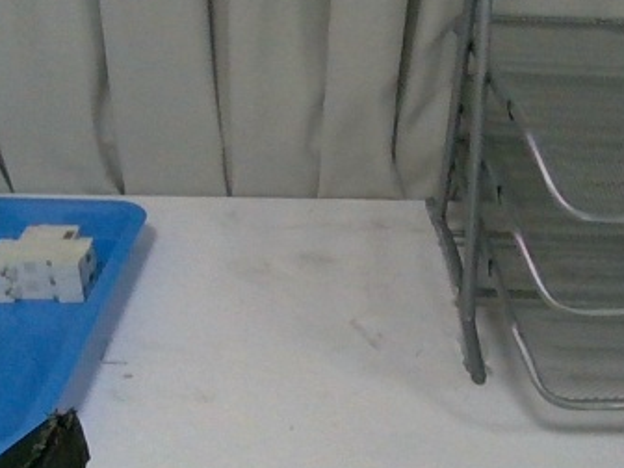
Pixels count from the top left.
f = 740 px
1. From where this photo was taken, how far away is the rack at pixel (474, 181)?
around 0.501m
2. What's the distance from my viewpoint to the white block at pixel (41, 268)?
around 0.554m
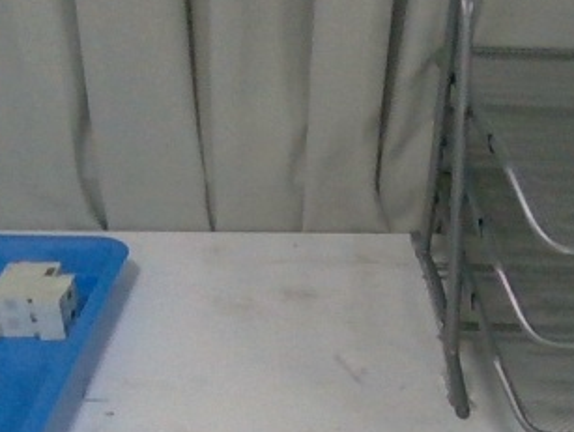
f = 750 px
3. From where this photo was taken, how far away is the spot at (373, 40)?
around 0.632m
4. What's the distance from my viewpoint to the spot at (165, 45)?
around 0.644m
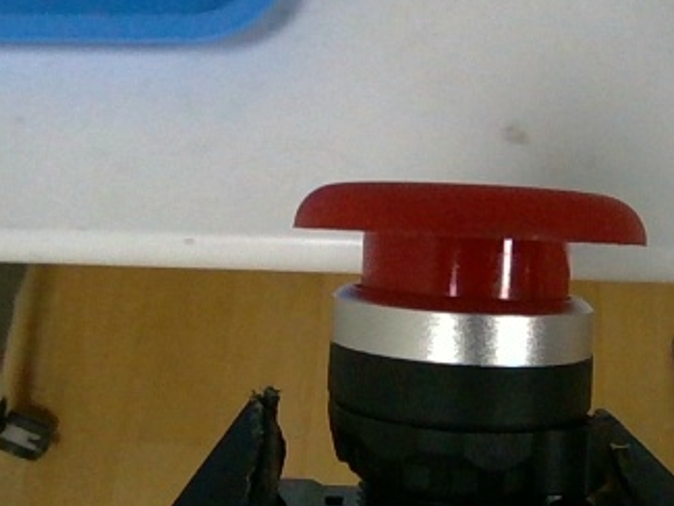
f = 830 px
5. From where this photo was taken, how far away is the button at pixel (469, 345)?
around 0.082m
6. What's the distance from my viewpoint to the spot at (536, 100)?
around 0.335m
